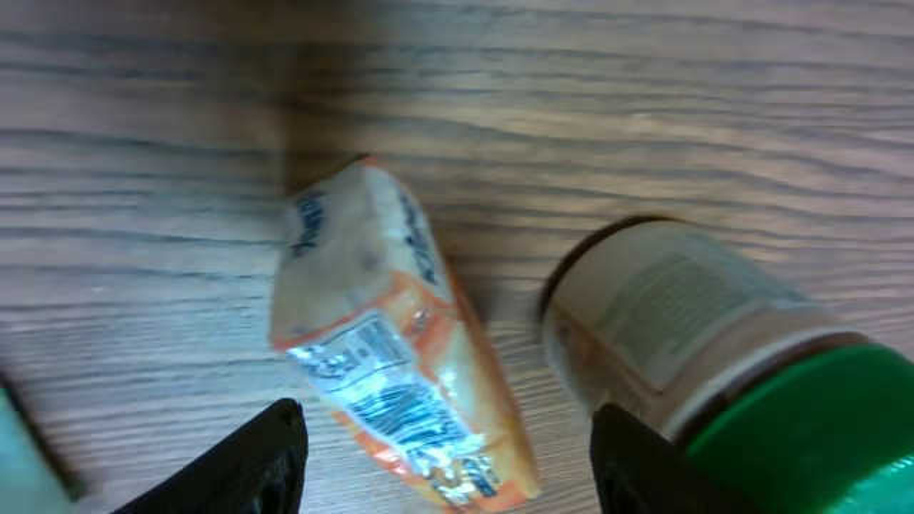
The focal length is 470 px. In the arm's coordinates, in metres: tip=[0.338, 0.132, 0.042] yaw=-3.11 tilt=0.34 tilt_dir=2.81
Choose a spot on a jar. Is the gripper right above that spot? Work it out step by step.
Jar: pixel (700, 343)
Where the gripper would land: (452, 425)
Gap right in the picture: about 0.055 m
Gap up in the picture: about 0.010 m
Picture right, in the arm's axes = (cos(yaw), sin(yaw)) = (cos(-3.11), sin(-3.11)) = (-1.000, -0.032)
Picture up, in the arm's axes = (-sin(yaw), cos(yaw)) = (0.032, -1.000)
Move = gap right * picture right + gap up * picture up = 0.055 * (-1.000, -0.032) + 0.010 * (0.032, -1.000) = (-0.055, -0.012) m
Target = tip + move = (0.338, 0.132) + (-0.055, -0.012) = (0.283, 0.120) m
Length of the move = sqrt((-0.055)^2 + (-0.012)^2) = 0.056 m
Lined up (within 0.02 m)? 0.056 >= 0.02, so no
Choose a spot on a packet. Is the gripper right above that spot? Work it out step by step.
Packet: pixel (393, 357)
Where the gripper would land: (452, 425)
Gap right in the picture: about -0.011 m
Gap up in the picture: about 0.022 m
Picture right, in the arm's axes = (cos(yaw), sin(yaw)) = (cos(-3.11), sin(-3.11)) = (-1.000, -0.032)
Picture up, in the arm's axes = (-sin(yaw), cos(yaw)) = (0.032, -1.000)
Move = gap right * picture right + gap up * picture up = -0.011 * (-1.000, -0.032) + 0.022 * (0.032, -1.000) = (0.012, -0.022) m
Target = tip + move = (0.338, 0.132) + (0.012, -0.022) = (0.350, 0.110) m
Length of the move = sqrt(0.012^2 + (-0.022)^2) = 0.025 m
Lined up (within 0.02 m)? 0.025 >= 0.02, so no
